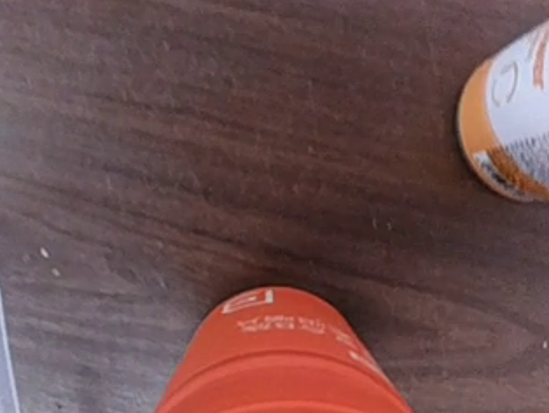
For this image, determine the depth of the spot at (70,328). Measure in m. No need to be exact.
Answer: 0.19 meters
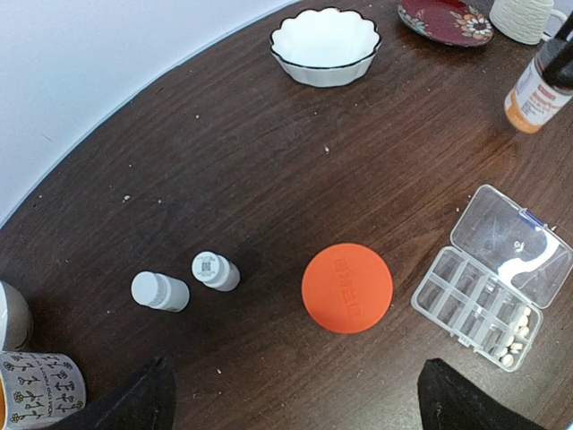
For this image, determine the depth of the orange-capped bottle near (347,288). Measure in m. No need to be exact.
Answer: 0.16 meters
